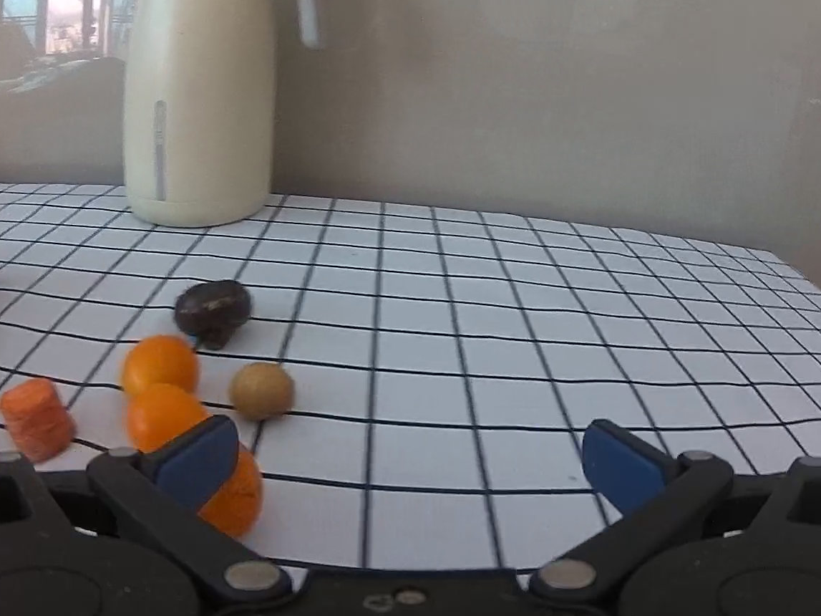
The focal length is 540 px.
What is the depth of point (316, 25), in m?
0.359
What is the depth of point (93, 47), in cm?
44.5
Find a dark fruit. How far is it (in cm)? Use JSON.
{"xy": [212, 310], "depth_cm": 24.8}
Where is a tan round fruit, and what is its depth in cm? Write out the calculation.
Location: (261, 391)
Endpoints: (227, 392), (295, 392)
Apparent span = 295 - 227 = 68 px
Real span ≈ 2.8 cm
Distance = focal length · real span / apparent span = 540 · 2.8 / 68 = 22.2 cm
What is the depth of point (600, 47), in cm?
46.5
